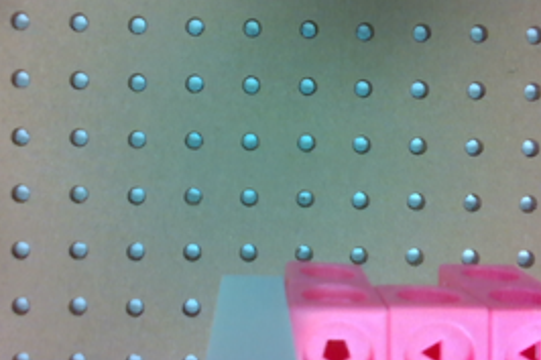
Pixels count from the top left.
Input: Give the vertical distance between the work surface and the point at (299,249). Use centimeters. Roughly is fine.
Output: Its height is 0 cm.
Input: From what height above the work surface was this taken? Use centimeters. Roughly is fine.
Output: It's 28 cm up.
